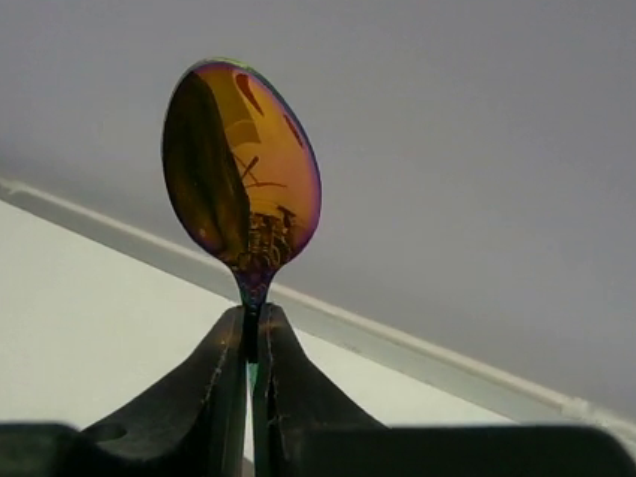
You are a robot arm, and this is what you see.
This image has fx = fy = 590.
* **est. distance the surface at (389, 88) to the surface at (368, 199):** 3 inches
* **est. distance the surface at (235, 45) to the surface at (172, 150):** 9 inches
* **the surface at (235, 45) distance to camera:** 14 inches
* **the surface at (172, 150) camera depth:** 5 inches
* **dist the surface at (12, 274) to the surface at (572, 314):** 16 inches
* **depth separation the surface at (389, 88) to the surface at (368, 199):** 2 inches
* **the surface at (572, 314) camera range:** 13 inches
